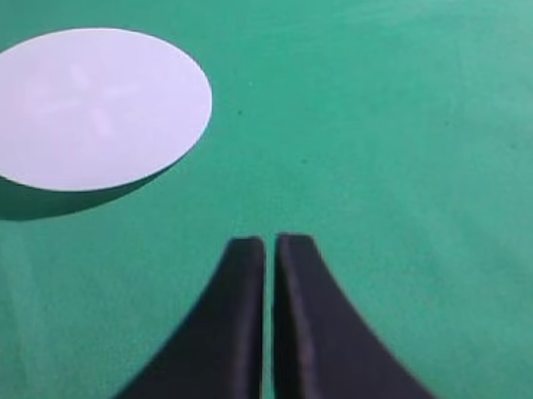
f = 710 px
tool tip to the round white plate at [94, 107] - 0.237 m
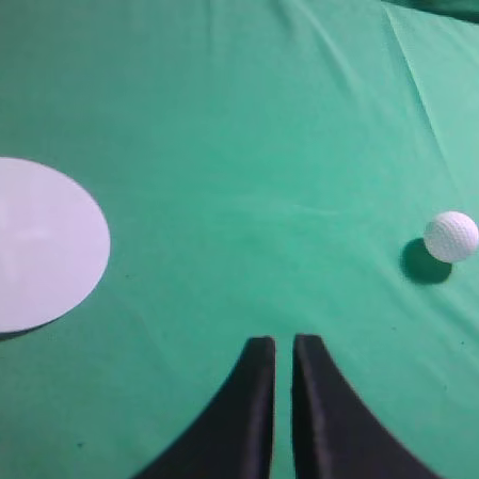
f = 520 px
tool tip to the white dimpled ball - 0.300 m
